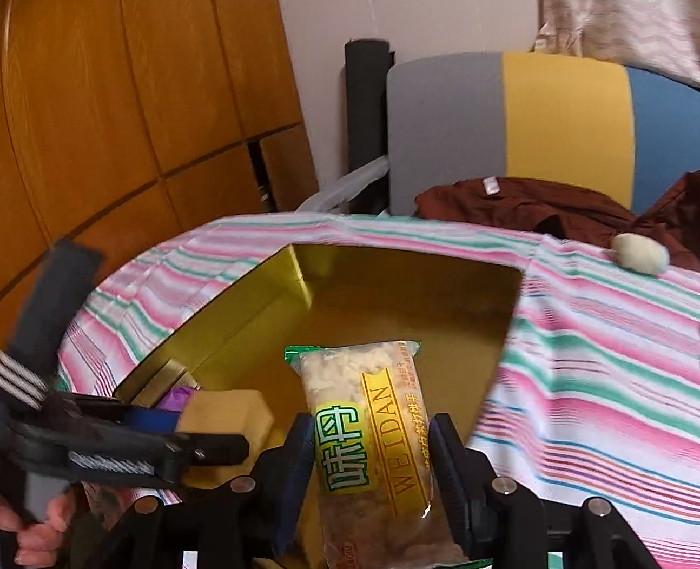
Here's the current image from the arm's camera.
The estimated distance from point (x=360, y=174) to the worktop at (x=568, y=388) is 0.831 m.
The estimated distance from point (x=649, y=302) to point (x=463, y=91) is 0.817 m.
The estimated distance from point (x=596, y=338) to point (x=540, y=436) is 0.117 m.
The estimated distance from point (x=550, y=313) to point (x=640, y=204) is 0.755 m.
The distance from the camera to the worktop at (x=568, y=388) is 0.207 m.
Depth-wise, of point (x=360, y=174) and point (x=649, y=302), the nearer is point (x=649, y=302).
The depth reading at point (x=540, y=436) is 0.183 m.
